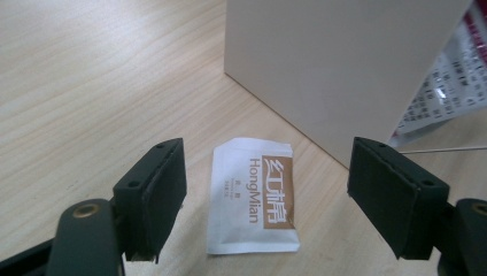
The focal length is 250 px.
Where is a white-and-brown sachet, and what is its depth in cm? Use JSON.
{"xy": [253, 196], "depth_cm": 14.3}
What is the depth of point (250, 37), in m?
0.15
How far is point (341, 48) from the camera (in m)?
0.12
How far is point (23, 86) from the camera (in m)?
0.17
